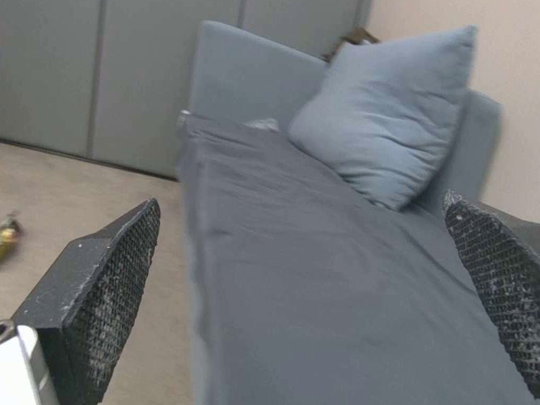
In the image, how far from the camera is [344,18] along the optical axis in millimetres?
1542

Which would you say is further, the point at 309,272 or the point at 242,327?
the point at 309,272

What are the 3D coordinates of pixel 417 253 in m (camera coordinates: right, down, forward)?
(0.249, 0.064, 0.584)

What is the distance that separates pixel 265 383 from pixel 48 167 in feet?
3.919

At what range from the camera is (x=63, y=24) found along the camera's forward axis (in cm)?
123.6

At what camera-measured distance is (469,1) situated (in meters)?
0.977

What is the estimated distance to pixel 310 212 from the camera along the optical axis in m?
0.623

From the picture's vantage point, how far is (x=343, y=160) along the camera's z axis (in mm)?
910

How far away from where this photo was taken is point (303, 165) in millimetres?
904

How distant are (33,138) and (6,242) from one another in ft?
2.218

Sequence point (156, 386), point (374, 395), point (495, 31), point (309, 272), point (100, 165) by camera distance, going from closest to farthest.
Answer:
point (374, 395), point (309, 272), point (156, 386), point (495, 31), point (100, 165)

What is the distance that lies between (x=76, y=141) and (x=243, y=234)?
1159mm

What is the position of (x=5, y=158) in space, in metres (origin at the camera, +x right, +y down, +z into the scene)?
(-0.859, -0.107, 1.126)

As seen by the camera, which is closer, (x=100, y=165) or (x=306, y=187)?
(x=306, y=187)

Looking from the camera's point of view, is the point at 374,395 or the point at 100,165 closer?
the point at 374,395

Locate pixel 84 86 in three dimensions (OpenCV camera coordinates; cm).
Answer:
(-70.0, -32.8, 131.0)

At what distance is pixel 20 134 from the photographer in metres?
1.296

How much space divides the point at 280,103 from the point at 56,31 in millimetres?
833

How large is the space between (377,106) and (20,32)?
1219 millimetres

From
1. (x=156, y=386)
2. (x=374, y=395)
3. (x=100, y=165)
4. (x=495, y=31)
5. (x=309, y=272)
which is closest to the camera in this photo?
(x=374, y=395)

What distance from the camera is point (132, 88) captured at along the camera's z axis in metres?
1.359

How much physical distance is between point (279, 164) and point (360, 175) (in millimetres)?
201

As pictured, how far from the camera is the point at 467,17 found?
0.985 m
